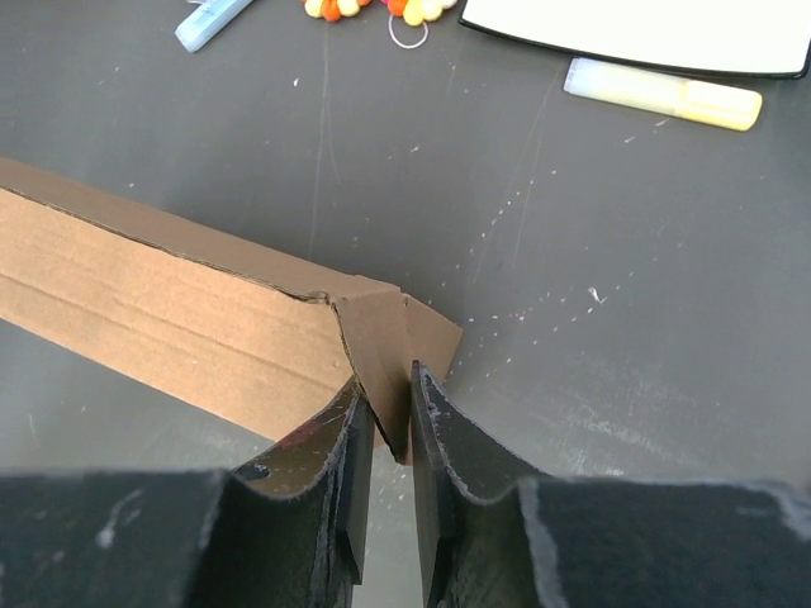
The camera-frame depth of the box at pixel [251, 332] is 164 mm.
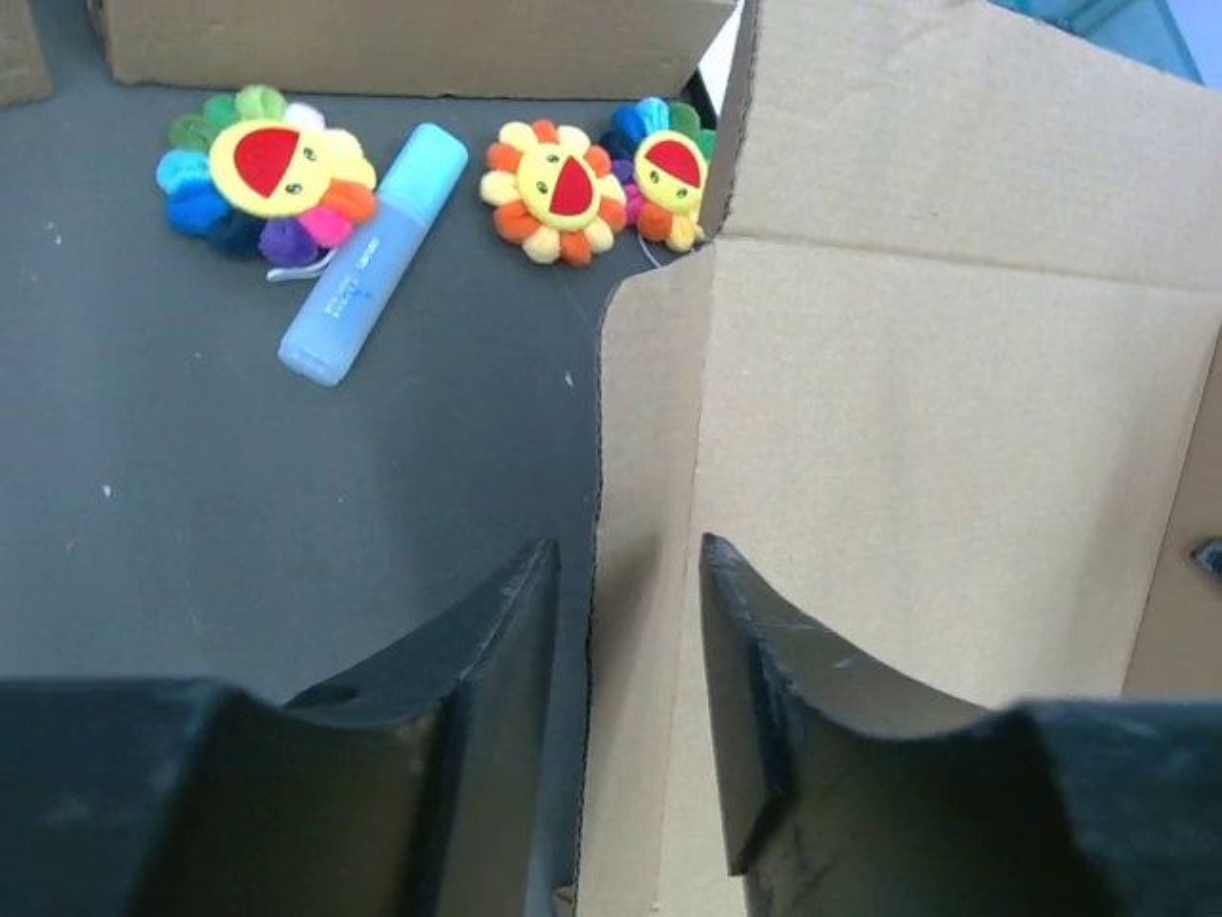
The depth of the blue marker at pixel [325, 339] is 256 mm.
